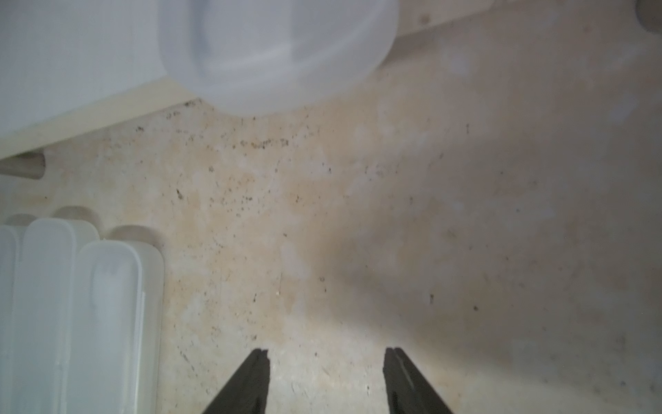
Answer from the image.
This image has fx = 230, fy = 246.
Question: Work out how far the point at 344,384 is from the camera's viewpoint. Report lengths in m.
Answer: The camera is 0.132 metres from the point at 344,384.

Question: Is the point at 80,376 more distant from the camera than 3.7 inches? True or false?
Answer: True.

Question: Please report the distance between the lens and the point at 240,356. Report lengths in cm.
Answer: It's about 15.3 centimetres away.

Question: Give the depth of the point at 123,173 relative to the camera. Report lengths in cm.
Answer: About 19.5 centimetres.

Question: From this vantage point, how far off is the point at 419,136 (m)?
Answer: It's roughly 0.125 metres from the lens.

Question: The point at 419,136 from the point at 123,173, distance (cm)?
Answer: roughly 23.2 centimetres

